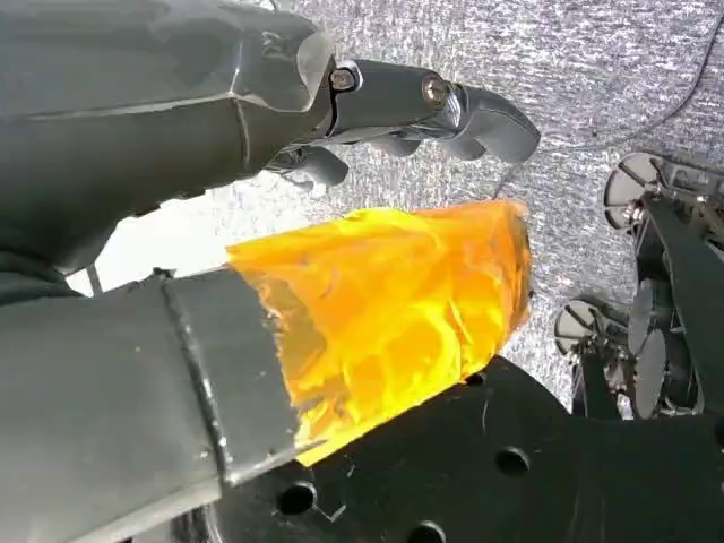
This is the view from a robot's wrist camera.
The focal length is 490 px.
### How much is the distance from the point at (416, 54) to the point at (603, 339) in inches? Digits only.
20.4

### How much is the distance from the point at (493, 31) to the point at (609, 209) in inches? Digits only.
11.5

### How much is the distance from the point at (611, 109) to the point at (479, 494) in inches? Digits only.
22.8

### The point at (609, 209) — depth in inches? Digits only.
23.4

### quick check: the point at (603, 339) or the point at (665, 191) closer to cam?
point at (665, 191)

